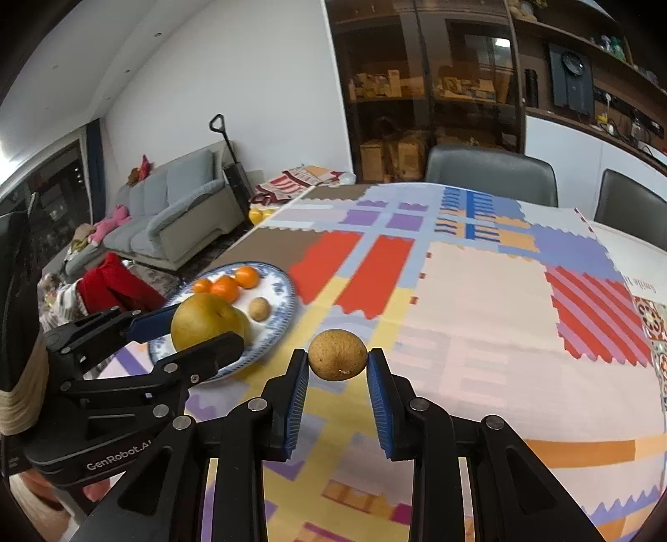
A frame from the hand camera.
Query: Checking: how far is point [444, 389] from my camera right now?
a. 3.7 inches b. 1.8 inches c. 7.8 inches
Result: c
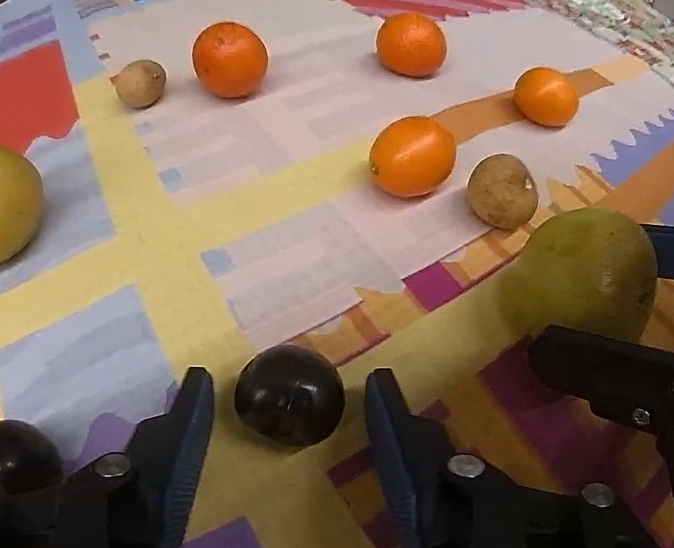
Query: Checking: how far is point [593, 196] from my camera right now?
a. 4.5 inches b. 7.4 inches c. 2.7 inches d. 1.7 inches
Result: b
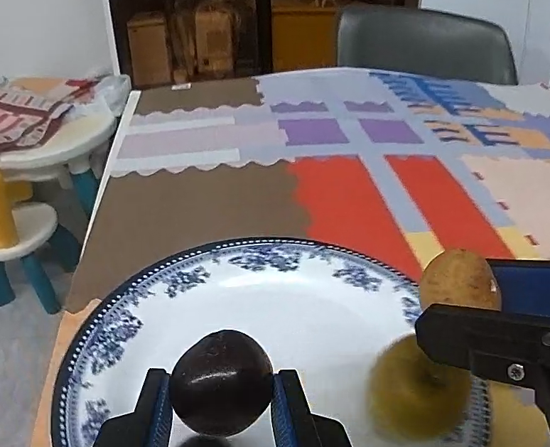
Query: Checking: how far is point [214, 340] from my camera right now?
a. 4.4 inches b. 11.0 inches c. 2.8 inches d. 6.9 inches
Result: a
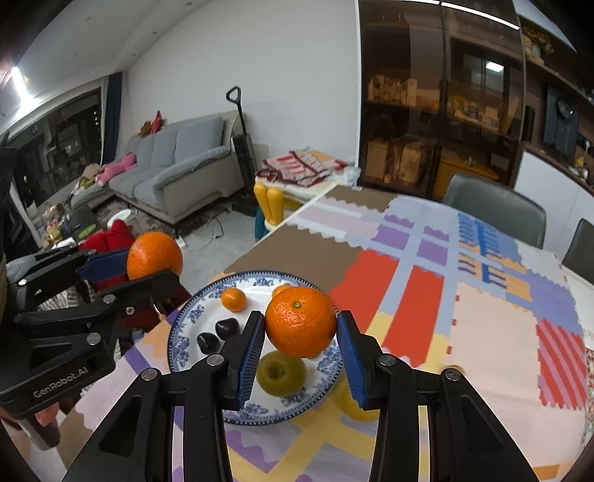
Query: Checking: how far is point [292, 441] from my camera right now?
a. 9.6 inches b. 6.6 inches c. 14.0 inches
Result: b
